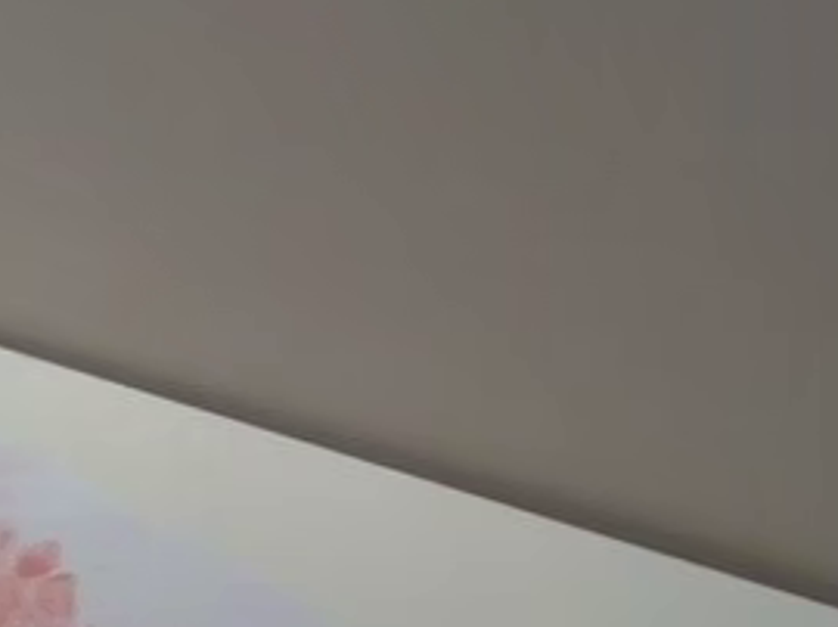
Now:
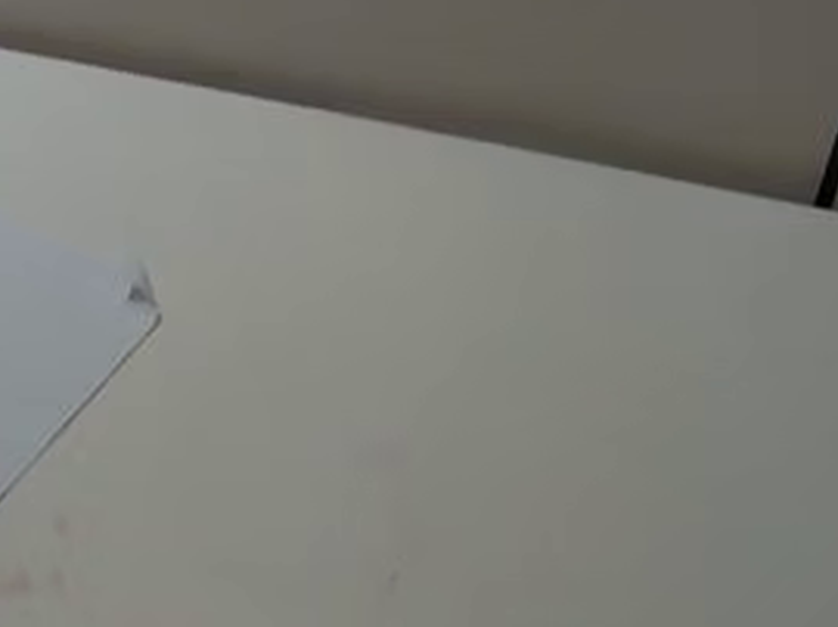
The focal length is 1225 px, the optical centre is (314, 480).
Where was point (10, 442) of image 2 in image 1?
out of view
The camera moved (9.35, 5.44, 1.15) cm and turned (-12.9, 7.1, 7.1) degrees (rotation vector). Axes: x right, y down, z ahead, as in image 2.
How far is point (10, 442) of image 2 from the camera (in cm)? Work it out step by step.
Same point in image 1: out of view, so can't triangulate
Depth by eye ≈ 28.9 cm
